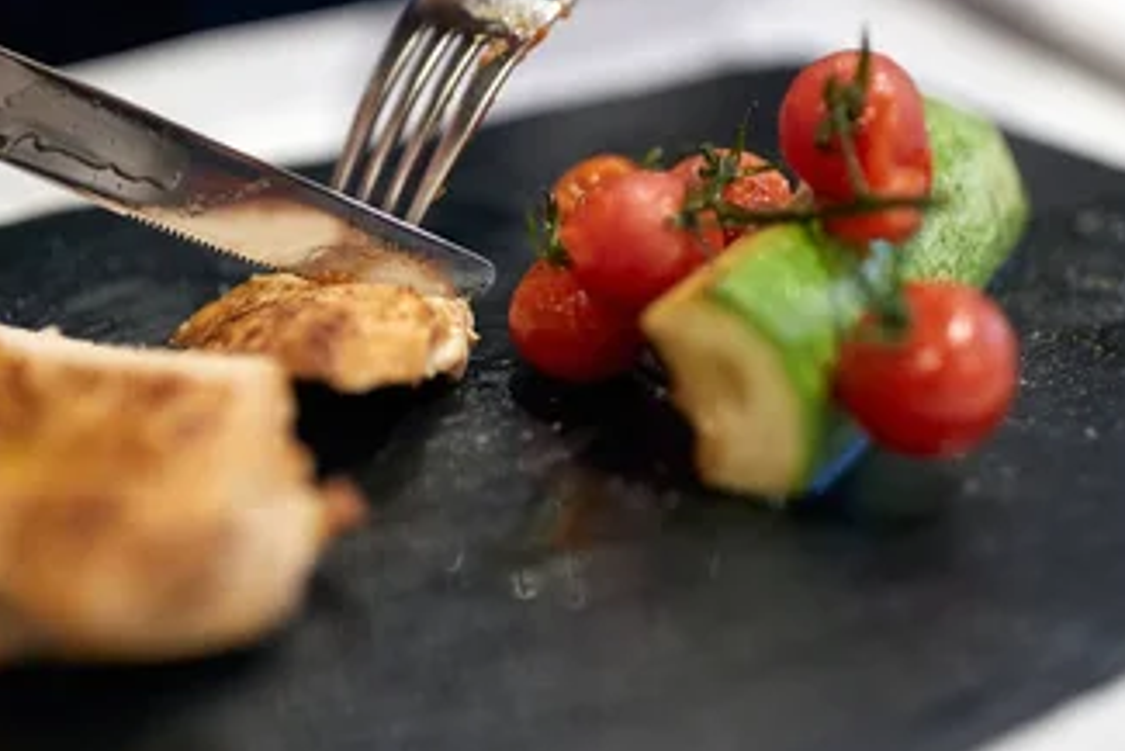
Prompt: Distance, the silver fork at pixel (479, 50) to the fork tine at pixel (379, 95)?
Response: 0.021 metres

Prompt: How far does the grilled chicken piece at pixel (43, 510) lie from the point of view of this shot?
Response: 0.389 metres

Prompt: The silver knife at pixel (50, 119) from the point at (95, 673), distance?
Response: 0.109 metres

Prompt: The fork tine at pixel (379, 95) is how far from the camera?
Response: 0.529 metres

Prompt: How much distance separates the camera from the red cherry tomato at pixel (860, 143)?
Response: 0.452 metres

